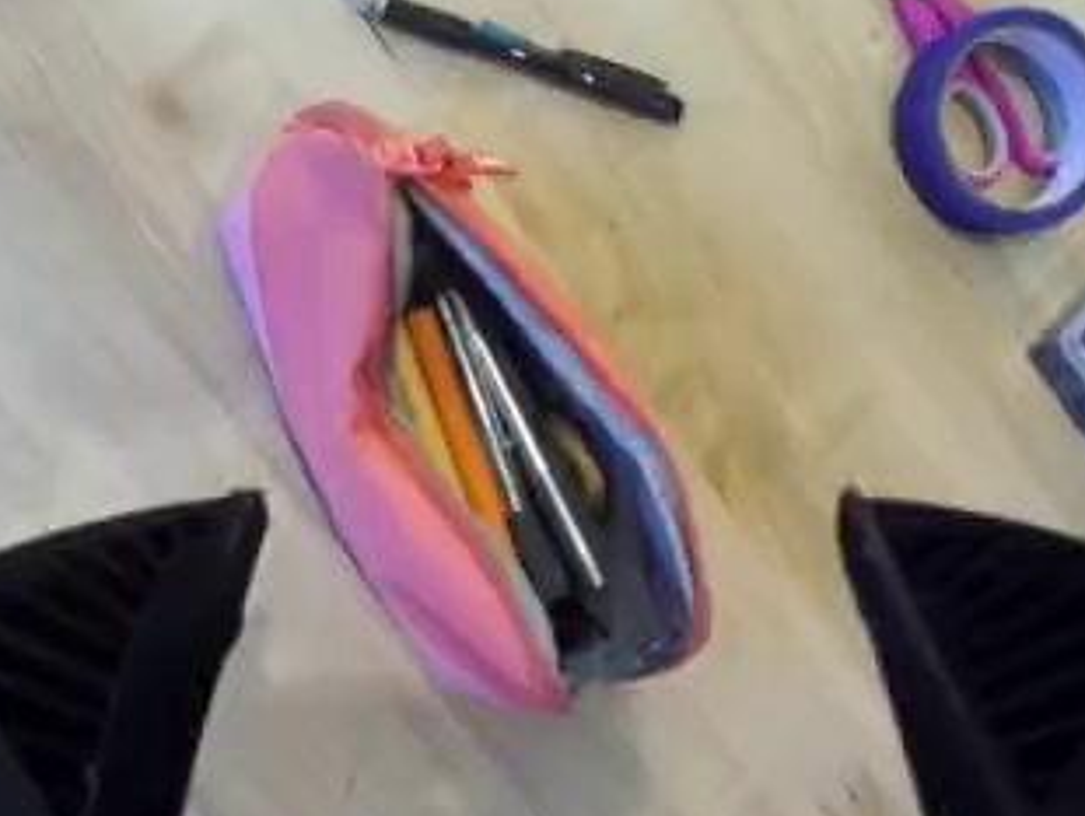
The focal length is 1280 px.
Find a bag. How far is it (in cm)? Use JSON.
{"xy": [358, 400], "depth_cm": 39.5}
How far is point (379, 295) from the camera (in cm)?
39.2
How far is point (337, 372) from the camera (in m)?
0.401
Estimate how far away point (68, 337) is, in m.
0.446
